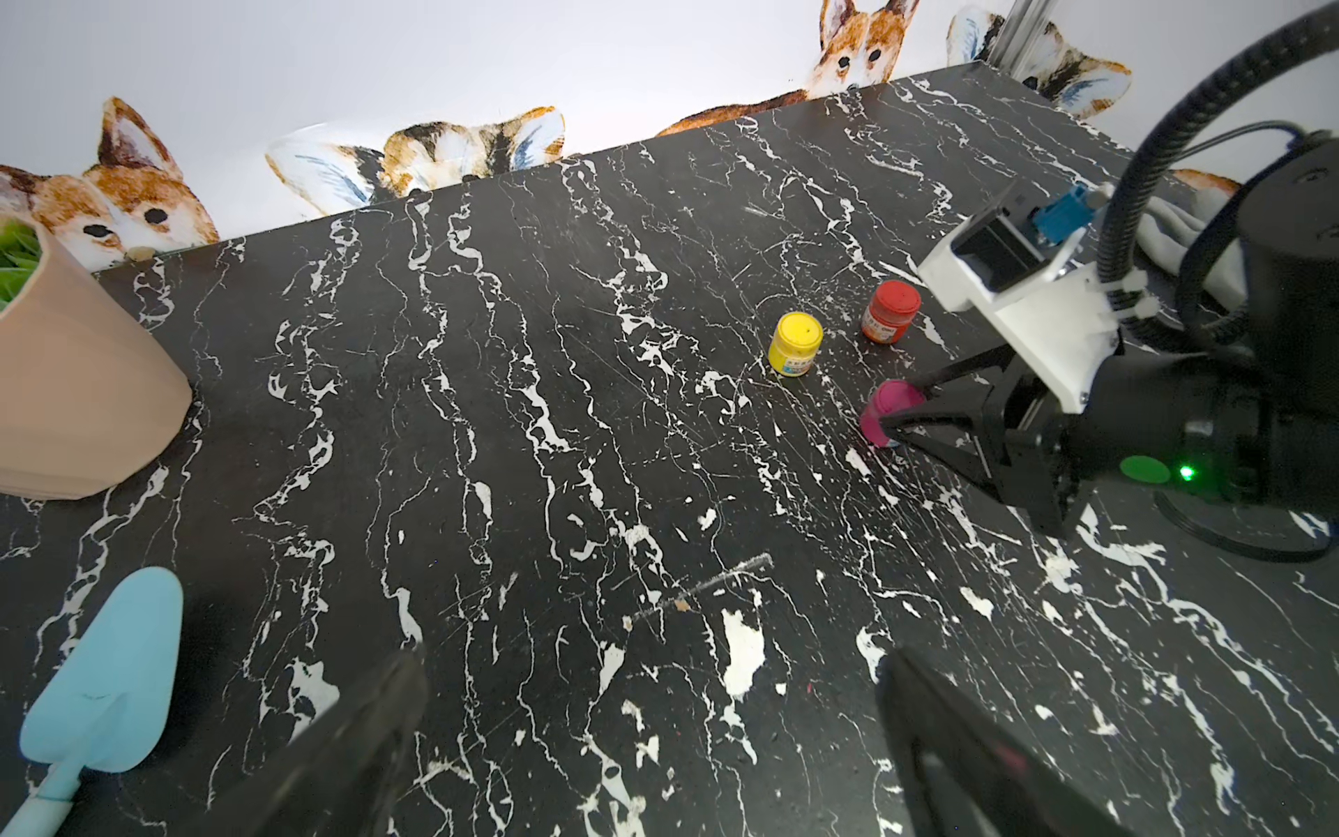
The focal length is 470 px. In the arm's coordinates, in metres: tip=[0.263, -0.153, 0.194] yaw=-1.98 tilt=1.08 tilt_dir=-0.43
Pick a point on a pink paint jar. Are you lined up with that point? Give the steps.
Pink paint jar: at (895, 396)
Where the gripper would land if lowered straight down: (646, 726)
Offset right in the image ~ 0.161 m
Offset up in the image ~ 0.168 m
Image right, in the arm's axes = (cos(yaw), sin(yaw)) = (cos(-1.98), sin(-1.98)) = (-0.398, -0.917)
Image up, in the arm's axes = (-sin(yaw), cos(yaw)) = (0.917, -0.398)
Move = offset right * image right + offset up * image up = 0.161 * (-0.398, -0.917) + 0.168 * (0.917, -0.398) = (0.090, -0.215) m
Goal = tip + move = (0.263, -0.153) + (0.090, -0.215) = (0.353, -0.368) m
Distance to move = sqrt(0.090**2 + (-0.215)**2) = 0.233 m
Lined up (within 0.02 m)? 0.233 >= 0.02, so no
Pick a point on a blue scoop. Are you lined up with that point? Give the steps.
Blue scoop: at (109, 704)
Where the gripper would land if lowered straight down: (646, 726)
Offset right in the image ~ -0.274 m
Offset up in the image ~ 0.009 m
Image right, in the arm's axes = (cos(yaw), sin(yaw)) = (cos(-1.98), sin(-1.98)) = (-0.398, -0.917)
Image up, in the arm's axes = (-sin(yaw), cos(yaw)) = (0.917, -0.398)
Move = offset right * image right + offset up * image up = -0.274 * (-0.398, -0.917) + 0.009 * (0.917, -0.398) = (0.117, 0.248) m
Goal = tip + move = (0.263, -0.153) + (0.117, 0.248) = (0.380, 0.095) m
Distance to move = sqrt(0.117**2 + 0.248**2) = 0.274 m
Lined up (within 0.02 m)? 0.274 >= 0.02, so no
